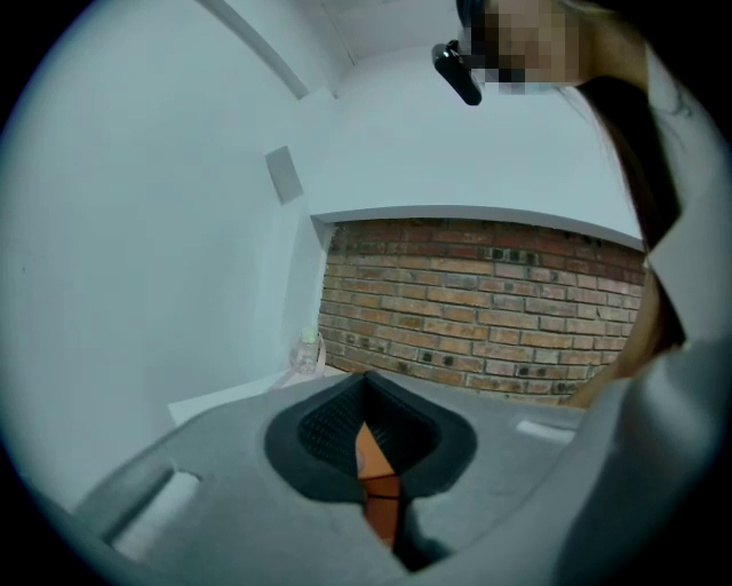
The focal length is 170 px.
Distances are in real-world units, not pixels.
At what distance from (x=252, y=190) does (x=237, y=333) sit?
1.885 ft

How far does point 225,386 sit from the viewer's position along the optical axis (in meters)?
0.51

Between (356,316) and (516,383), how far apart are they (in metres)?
0.69

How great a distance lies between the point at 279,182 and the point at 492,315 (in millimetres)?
1017

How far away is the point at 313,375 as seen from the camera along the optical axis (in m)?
0.63

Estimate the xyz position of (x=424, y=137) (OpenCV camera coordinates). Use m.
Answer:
(0.236, -0.611, 0.534)

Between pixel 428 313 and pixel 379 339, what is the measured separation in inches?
8.81

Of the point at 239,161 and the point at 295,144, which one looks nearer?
the point at 239,161

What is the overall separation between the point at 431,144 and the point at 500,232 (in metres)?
0.43

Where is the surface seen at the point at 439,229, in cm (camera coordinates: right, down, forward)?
(29.8, -24.7, 64.2)

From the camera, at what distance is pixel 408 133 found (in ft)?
1.84

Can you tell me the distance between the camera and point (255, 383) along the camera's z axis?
480 mm

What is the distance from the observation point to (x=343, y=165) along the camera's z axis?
0.67m

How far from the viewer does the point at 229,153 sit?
17.03 inches

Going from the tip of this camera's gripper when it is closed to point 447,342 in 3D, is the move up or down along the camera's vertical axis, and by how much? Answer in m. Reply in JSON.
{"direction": "down", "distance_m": 0.138}

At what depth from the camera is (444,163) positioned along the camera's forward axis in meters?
0.50

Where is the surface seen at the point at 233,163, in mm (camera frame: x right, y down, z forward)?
(-492, -479, 462)

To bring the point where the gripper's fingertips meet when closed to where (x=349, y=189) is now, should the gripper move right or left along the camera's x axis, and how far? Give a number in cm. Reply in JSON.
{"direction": "left", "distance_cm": 7.4}

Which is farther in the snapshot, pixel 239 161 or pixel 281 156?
pixel 281 156

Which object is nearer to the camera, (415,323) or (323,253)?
(415,323)

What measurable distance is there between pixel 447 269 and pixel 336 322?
20.51 inches

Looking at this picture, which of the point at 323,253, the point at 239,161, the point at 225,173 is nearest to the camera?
the point at 225,173

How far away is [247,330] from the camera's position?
0.62 metres

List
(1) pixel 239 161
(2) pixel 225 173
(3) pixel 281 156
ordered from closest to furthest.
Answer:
(2) pixel 225 173, (1) pixel 239 161, (3) pixel 281 156

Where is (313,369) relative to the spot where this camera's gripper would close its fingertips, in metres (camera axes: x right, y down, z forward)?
(-0.216, 0.263, 0.536)

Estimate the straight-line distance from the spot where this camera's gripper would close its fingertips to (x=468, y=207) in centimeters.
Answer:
58.7

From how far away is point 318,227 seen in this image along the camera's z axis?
0.77 m
